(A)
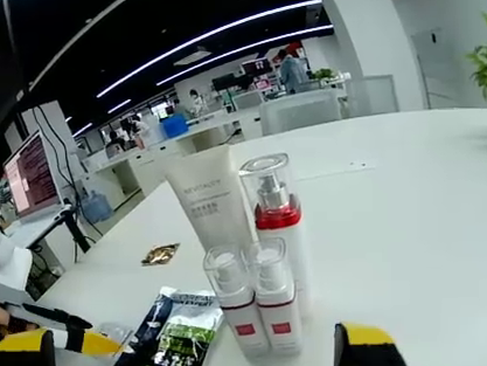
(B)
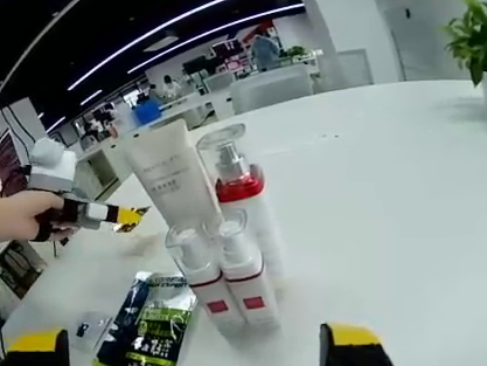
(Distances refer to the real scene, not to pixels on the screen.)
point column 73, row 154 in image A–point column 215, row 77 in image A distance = 11 feet
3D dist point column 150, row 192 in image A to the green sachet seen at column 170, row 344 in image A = 10 feet
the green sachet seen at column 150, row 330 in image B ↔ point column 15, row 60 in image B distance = 13 feet
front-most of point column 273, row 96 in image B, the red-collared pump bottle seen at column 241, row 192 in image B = the red-collared pump bottle seen at column 241, row 192 in image B
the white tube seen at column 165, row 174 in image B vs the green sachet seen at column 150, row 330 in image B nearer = the white tube
